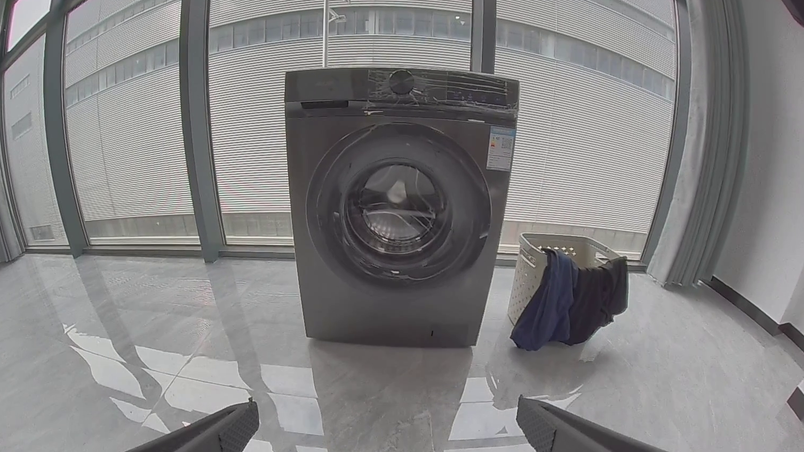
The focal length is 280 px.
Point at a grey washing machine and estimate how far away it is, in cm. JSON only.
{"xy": [398, 159], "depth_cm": 67.0}
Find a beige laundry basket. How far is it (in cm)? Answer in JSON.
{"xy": [590, 253], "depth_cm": 99.5}
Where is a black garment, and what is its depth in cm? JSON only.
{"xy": [600, 290], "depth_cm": 79.6}
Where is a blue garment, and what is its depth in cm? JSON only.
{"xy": [543, 321], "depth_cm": 79.1}
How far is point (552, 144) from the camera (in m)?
1.33
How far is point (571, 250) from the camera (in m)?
1.03
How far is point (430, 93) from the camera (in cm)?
58.5
